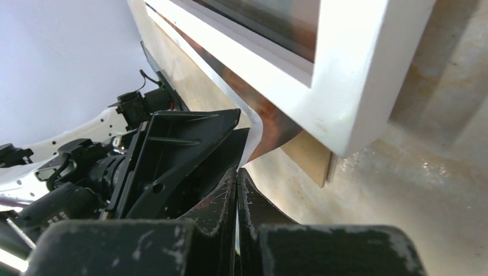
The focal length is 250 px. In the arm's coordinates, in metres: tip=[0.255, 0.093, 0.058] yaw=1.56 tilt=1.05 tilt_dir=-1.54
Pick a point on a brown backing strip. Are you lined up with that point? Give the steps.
Brown backing strip: at (282, 129)
Where the gripper would land if lowered vertically: (302, 141)
Error right in the image: about -0.012 m
Error up in the image: about 0.005 m
Image right, in the arm's axes = (cos(yaw), sin(yaw)) = (cos(1.56), sin(1.56)) = (0.011, 1.000)
Image up, in the arm's axes = (-sin(yaw), cos(yaw)) = (-1.000, 0.011)
Move = error right * image right + error up * image up = -0.012 * (0.011, 1.000) + 0.005 * (-1.000, 0.011) = (-0.005, -0.012) m
Goal = tip + move = (0.255, 0.093) + (-0.005, -0.012) = (0.250, 0.081) m
Length of the move = sqrt((-0.005)^2 + (-0.012)^2) = 0.013 m
Lined up (within 0.02 m)? 0.013 < 0.02, so yes
